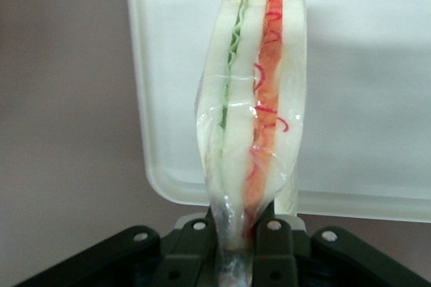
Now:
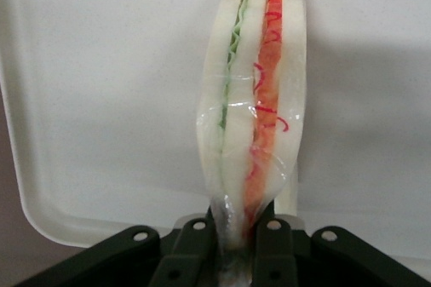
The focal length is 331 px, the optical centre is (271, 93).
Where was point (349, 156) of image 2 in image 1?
[409, 119]
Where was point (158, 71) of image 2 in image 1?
hidden
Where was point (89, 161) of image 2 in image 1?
hidden
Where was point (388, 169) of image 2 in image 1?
out of view
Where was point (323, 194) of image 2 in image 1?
[388, 151]
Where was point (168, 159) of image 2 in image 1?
hidden
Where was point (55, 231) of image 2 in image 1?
[172, 193]
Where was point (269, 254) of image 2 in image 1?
on the gripper
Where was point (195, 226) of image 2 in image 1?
on the gripper
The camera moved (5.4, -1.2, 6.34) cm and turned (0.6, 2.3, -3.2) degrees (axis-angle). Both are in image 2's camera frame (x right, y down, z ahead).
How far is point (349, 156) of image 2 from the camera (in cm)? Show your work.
In image 1: (409, 119)
Lens distortion: small
With the camera's turn undone = (409, 119) rotated by (-0.6, -2.3, 3.2) degrees = (392, 129)
Shift in x = 392 − 349 = 43 px
Pixels from centre = 392 − 271 = 121 px
Depth = (focal length × move right − pixels from centre × move ahead) / shift = (331 × 5.4 − 121 × 6.34) / 43 = (1787.4 − 767.14) / 43 = 1020.26 / 43 = 23.7 cm
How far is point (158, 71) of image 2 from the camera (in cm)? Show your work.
In image 1: hidden, so can't triangulate
Depth by eye ≈ 21.9 cm
